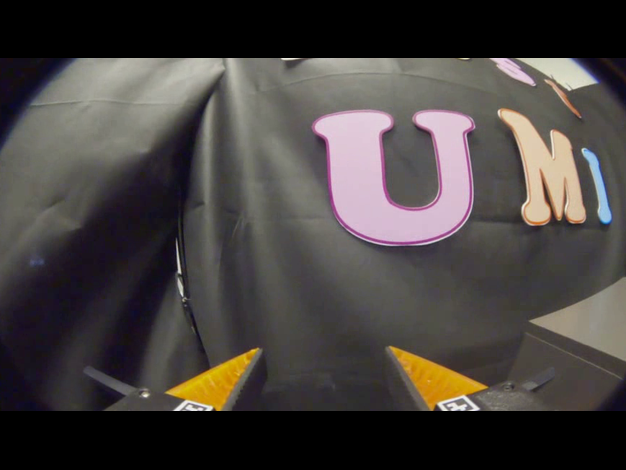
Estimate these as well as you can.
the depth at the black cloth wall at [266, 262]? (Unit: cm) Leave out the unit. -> 38.2
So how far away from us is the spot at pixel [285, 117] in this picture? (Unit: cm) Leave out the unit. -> 40.2
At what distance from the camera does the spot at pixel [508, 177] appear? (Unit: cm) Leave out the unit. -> 31.9
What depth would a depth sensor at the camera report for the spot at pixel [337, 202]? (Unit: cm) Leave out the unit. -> 37.2
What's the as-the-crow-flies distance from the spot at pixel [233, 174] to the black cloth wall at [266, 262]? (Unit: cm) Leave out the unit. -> 18.6
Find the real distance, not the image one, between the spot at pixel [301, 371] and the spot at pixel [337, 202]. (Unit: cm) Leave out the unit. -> 35.6
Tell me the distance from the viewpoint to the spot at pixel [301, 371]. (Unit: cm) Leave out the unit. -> 37.6
